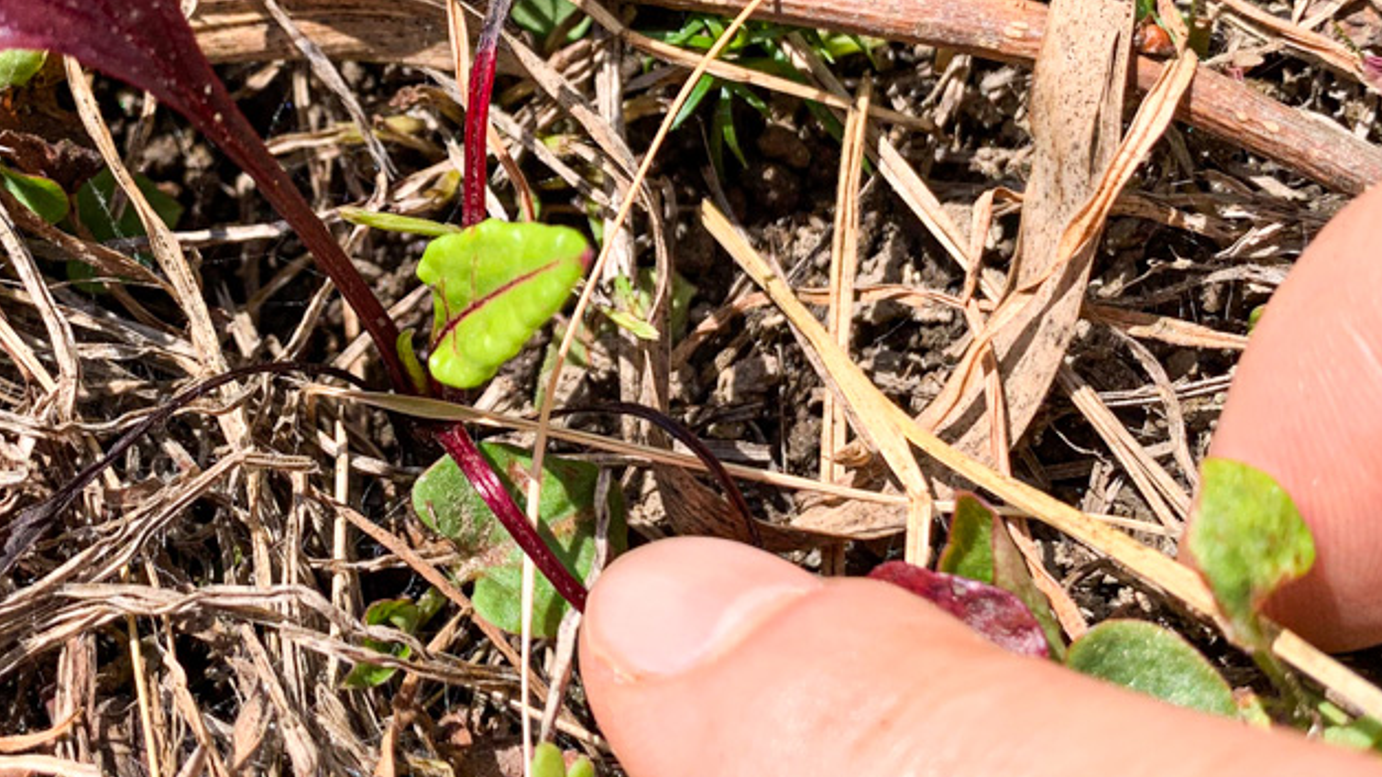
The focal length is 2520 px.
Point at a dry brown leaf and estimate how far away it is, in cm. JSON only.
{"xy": [1055, 181], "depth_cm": 13.1}
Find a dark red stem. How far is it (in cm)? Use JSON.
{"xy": [368, 311], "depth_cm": 12.3}
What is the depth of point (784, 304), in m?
0.13
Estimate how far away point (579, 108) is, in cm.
13.3
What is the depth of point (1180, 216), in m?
0.13
